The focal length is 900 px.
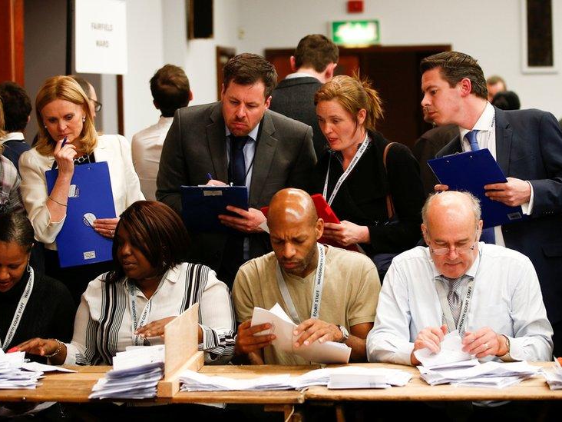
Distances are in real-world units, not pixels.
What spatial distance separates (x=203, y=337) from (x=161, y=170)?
1.14 meters

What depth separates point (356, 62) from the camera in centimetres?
1239

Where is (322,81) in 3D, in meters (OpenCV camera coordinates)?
(0.23, -0.73, 5.06)

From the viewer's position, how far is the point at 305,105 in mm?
4752

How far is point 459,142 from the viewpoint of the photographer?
13.1 ft

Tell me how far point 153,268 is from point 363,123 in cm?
115

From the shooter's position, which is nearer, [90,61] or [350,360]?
[350,360]

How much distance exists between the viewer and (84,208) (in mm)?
4007

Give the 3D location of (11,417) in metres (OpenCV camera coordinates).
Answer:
(-0.99, 0.76, 3.27)

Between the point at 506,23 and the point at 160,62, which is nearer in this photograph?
the point at 160,62

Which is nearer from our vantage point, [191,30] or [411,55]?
[191,30]

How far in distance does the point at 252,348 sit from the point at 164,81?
2.13 metres

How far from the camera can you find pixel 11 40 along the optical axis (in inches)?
224

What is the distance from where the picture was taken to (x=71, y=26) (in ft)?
18.8

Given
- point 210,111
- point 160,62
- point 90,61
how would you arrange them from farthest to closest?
1. point 160,62
2. point 90,61
3. point 210,111

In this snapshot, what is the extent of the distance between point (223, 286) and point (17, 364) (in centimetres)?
85

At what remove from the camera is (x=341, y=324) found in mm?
3481

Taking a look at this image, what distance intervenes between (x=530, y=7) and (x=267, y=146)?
8553mm

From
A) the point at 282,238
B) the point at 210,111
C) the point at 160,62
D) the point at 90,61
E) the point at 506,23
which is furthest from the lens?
the point at 506,23

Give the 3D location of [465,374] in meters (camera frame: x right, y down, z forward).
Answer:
(0.59, 0.52, 2.90)

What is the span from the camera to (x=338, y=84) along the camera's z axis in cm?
392

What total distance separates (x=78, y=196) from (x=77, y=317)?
2.16ft

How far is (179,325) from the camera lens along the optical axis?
2962mm
